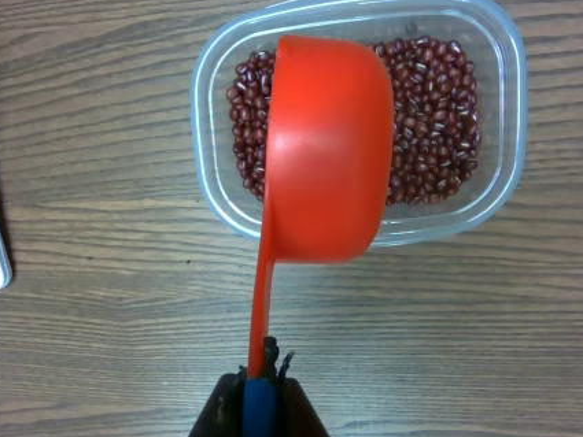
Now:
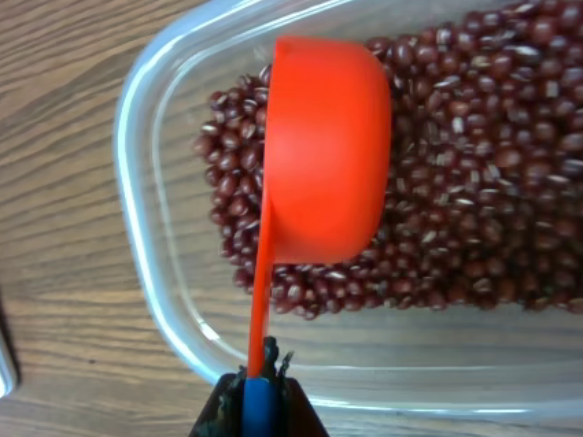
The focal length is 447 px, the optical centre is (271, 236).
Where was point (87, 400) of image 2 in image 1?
[80, 291]
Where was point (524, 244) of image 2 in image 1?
[411, 168]
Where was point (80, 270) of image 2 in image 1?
[89, 183]
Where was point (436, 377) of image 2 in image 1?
[352, 261]
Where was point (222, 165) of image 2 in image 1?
[242, 106]
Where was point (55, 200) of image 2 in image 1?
[74, 126]
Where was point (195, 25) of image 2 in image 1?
[256, 19]
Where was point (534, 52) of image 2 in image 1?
[424, 67]
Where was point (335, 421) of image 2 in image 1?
[283, 294]
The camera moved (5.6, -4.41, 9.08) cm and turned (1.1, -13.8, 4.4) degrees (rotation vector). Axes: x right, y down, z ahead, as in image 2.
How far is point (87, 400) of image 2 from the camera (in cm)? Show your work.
Same point in image 1: (80, 291)
Lens distortion: small
Without the rotation = (80, 291) rotated by (-1.1, 13.8, -4.4) degrees = (202, 305)
Shift in x = 202 - 87 = 115 px
Pixels from centre = 202 - 271 = -69 px
Depth = (focal length · move right - pixels from centre · move ahead) / shift = (447 · 5.6 - (-69) · 9.08) / 115 = (2503.2 - (-626.52)) / 115 = 3129.72 / 115 = 27.2 cm
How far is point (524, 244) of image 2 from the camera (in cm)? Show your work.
Same point in image 1: (411, 168)
Lens distortion: small
Without the rotation = (411, 168) rotated by (-1.1, 13.8, -4.4) degrees = (535, 153)
Shift in y = 153 - 244 = -91 px
Pixels from centre = 153 - 236 = -83 px
Depth = (focal length · move down - pixels from centre · move ahead) / shift = (447 · (-4.41) - (-83) · 9.08) / (-91) = (-1971.27 - (-753.64)) / (-91) = -1217.63 / (-91) = 13.4 cm
